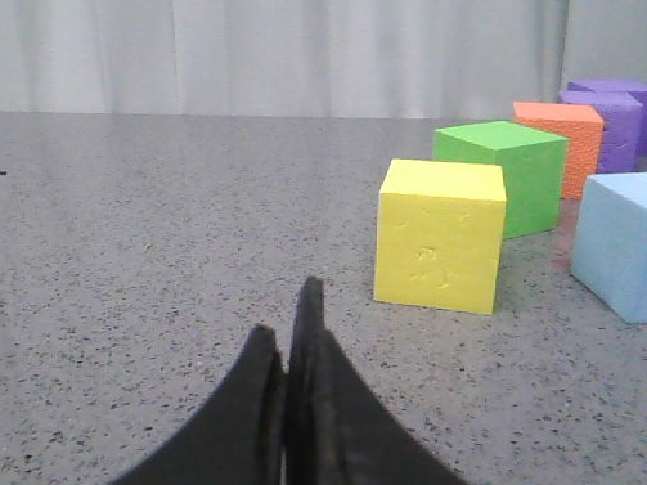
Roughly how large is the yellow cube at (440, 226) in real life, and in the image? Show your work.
True size ≈ 8.0 cm
Endpoints: (434, 307), (445, 162)
Apparent size = √((445 − 434)² + (307 − 162)²) = 145 px
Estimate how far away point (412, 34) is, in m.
0.719
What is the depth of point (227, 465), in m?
0.071
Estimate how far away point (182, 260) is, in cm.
38.4
